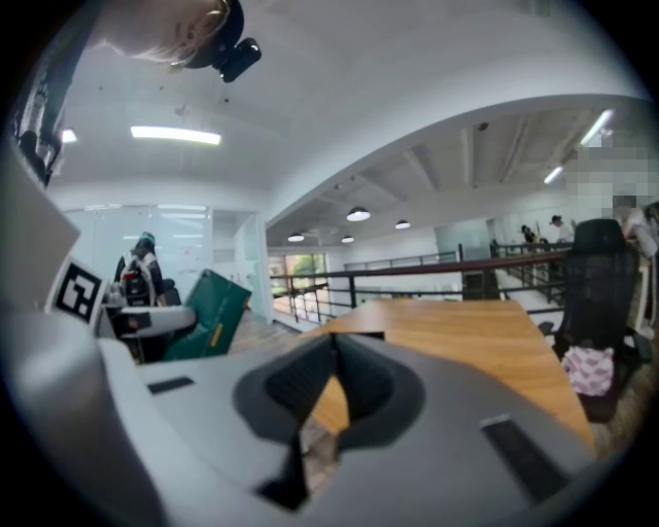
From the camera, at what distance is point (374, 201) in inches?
241.17

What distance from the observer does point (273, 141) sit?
2562mm

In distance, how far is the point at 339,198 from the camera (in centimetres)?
563.8

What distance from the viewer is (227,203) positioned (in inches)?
104.84

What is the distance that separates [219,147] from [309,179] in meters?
2.263

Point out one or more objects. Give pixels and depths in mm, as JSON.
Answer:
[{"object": "packet", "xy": [207, 315], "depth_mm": 178}]

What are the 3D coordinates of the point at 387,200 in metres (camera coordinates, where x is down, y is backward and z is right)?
(-2.500, -6.104, 2.295)

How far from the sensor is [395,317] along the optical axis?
2.637 ft

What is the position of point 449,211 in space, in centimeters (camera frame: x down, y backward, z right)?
(-196.5, -533.4, 475.9)

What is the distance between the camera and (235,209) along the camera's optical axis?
9.059ft

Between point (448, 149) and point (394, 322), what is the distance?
195.55 inches

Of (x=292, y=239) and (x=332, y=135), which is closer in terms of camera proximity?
(x=332, y=135)

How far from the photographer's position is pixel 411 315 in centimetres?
79.3

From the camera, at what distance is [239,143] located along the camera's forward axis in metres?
2.390

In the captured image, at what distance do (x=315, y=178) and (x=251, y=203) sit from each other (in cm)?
182.0

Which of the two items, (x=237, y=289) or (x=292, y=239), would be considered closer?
(x=237, y=289)

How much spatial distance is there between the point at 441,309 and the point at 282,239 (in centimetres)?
631.5

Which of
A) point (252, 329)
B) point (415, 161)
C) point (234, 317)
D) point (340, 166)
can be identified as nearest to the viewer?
point (234, 317)
